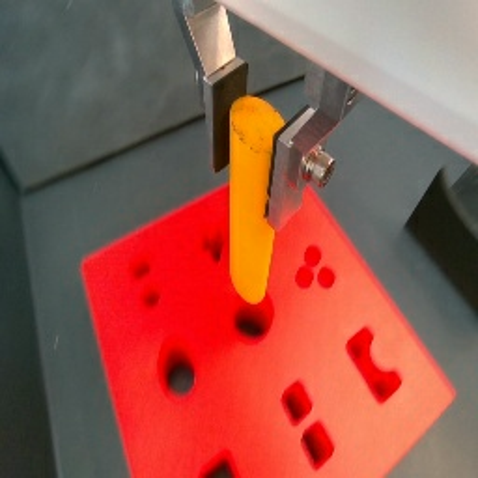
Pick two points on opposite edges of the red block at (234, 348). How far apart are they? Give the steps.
True size: about 24.3 cm
Edges: (106, 379), (397, 309)
Apparent size = sqrt((397 - 106)^2 + (379 - 309)^2) = 299 px
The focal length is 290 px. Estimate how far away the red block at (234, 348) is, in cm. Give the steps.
Distance from the camera = focal length * true size / apparent size = 290 * 24.3 / 299 = 23.6 cm
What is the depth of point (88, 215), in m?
0.348
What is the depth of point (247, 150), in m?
0.126
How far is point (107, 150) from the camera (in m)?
0.385
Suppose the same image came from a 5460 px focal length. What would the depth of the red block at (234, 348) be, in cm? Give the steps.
Distance from the camera = focal length * true size / apparent size = 5460 * 24.3 / 299 = 443.7 cm
